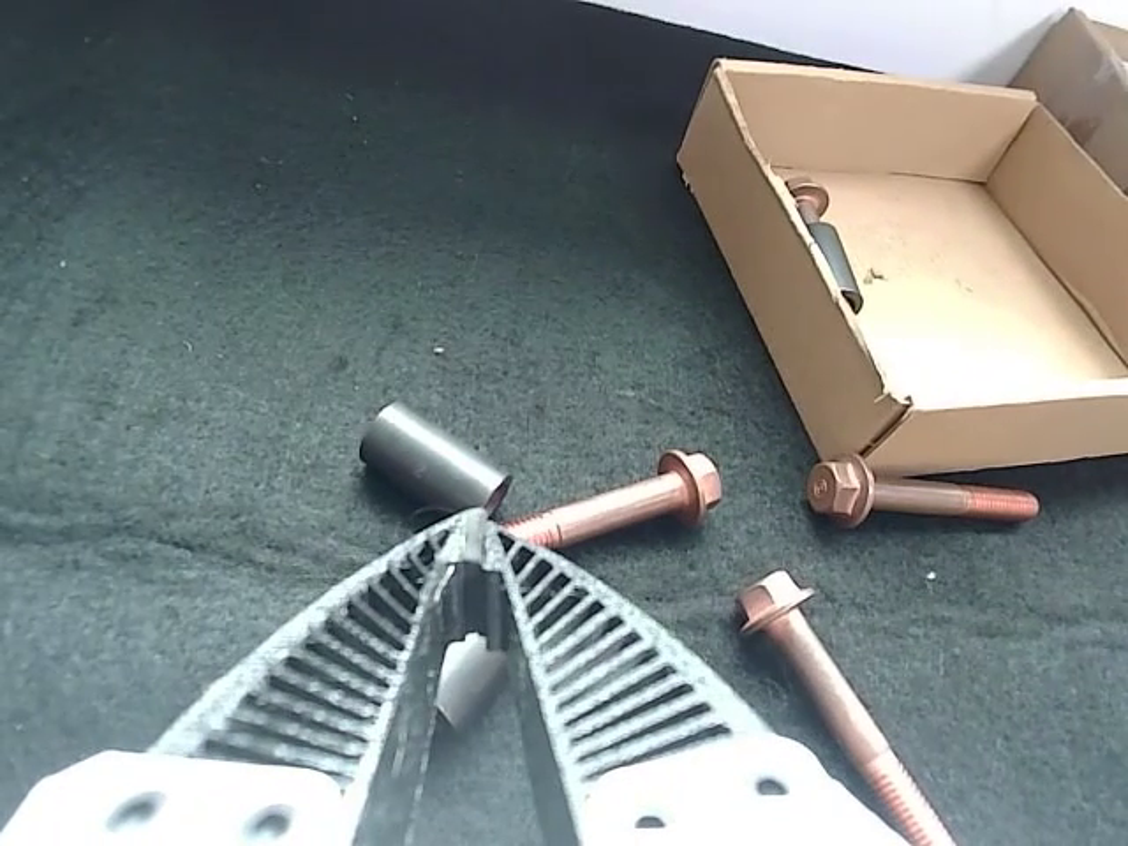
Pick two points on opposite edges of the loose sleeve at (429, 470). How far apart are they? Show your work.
Physical size ≈ 1.7 cm
Edge pixels: (410, 499), (452, 438)
Size in the image = √((452 - 410)² + (499 - 438)²) = 74 px
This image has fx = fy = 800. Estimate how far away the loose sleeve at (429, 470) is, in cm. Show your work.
Depth = focal length × physical size / size in the image = 800 × 1.7 / 74 = 18.4 cm
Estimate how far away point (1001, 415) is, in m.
0.213
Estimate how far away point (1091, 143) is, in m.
0.326
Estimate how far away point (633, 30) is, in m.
0.355
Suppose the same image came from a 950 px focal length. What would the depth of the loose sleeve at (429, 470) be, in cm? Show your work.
Depth = focal length × physical size / size in the image = 950 × 1.7 / 74 = 21.8 cm
